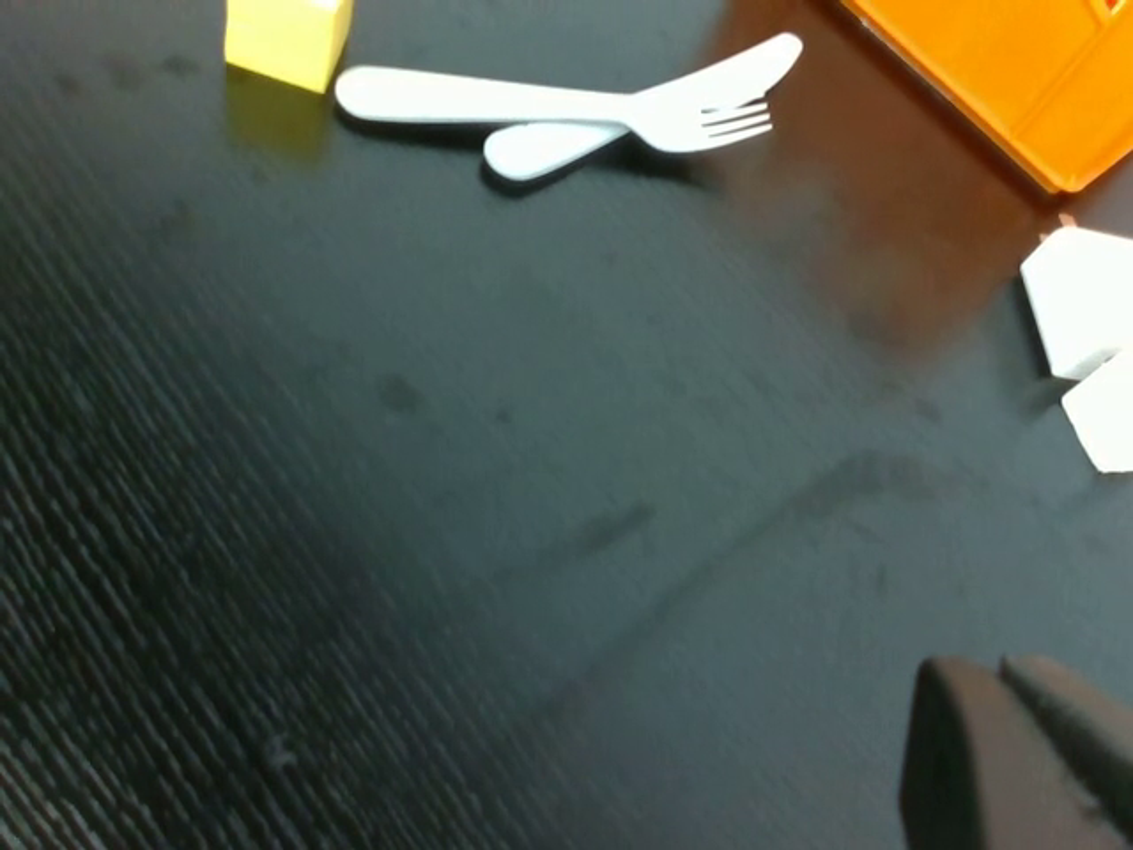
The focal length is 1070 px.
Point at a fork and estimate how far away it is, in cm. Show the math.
Pixel: (533, 100)
Endpoints: (334, 94), (768, 130)
Size in the image = √((768 − 334)² + (130 − 94)²) = 435 px
True size ≈ 17.4 cm
Depth = focal length × true size / size in the image = 1070 × 17.4 / 435 = 42.8 cm
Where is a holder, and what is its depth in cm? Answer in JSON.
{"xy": [1009, 73], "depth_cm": 46.1}
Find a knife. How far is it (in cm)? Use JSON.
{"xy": [551, 149], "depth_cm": 39.4}
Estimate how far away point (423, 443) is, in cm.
32.0
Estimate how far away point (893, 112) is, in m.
0.47
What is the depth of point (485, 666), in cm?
29.1
